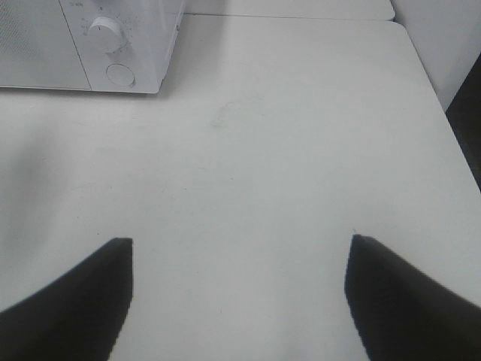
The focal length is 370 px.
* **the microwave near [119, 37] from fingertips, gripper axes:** left by 13.2 centimetres / up by 5.5 centimetres / forward by 36.3 centimetres
